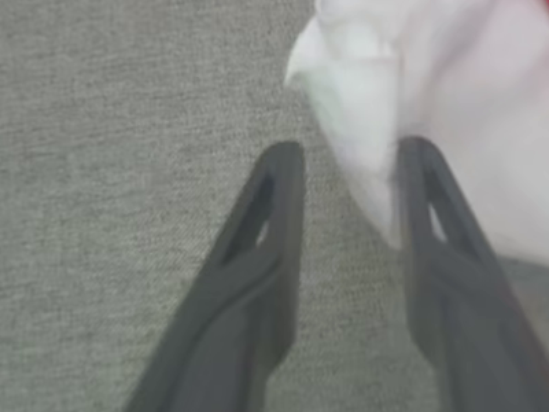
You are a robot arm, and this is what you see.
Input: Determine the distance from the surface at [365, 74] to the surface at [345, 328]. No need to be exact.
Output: About 78 millimeters.
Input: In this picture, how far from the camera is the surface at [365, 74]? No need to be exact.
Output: About 106 millimeters.
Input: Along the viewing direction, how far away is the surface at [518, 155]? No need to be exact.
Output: About 141 millimeters.
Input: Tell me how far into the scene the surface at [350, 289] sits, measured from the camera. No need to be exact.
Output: About 168 millimeters.
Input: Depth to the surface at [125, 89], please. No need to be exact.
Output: About 188 millimeters.
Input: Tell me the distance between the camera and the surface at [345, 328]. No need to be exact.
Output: About 166 millimeters.
